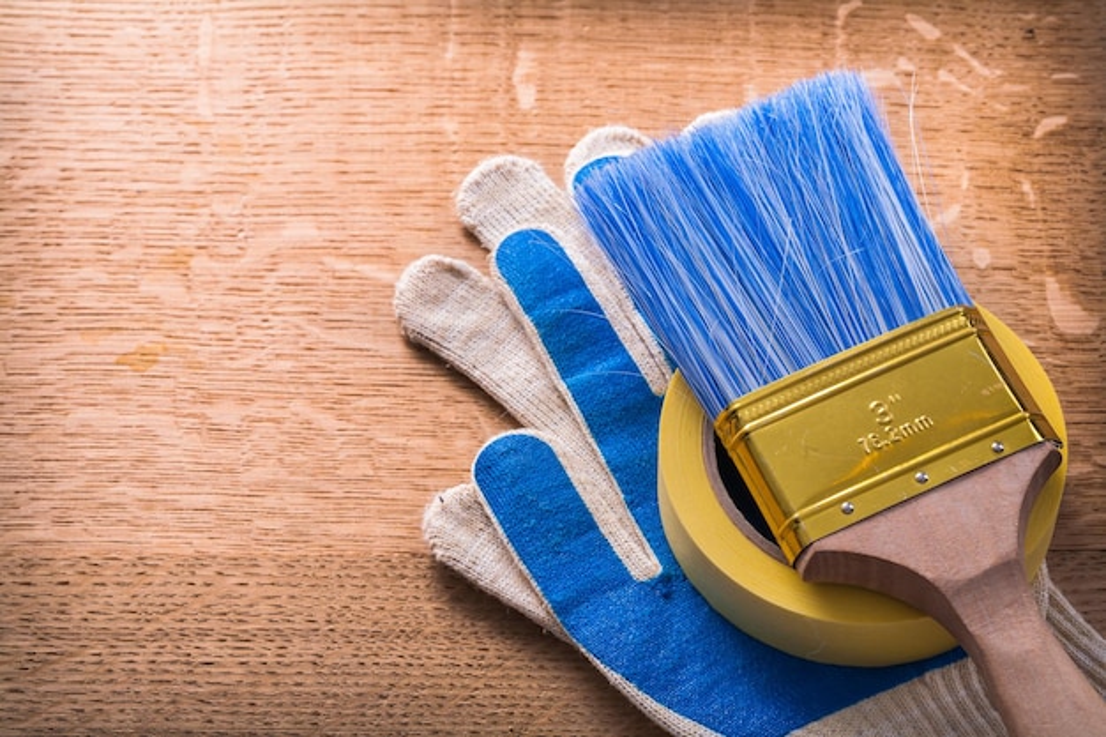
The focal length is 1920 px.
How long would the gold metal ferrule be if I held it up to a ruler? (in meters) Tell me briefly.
The estimated length of the gold metal ferrule is 0.075 meters.
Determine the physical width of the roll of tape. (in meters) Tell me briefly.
The roll of tape is approximately 0.103 meters in width.
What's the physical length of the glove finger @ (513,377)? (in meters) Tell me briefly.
The longest visible dimension of the glove finger @ (513,377) is 0.116 meters.
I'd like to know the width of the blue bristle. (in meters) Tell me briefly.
In reality, the blue bristle is 0.085 meters wide.
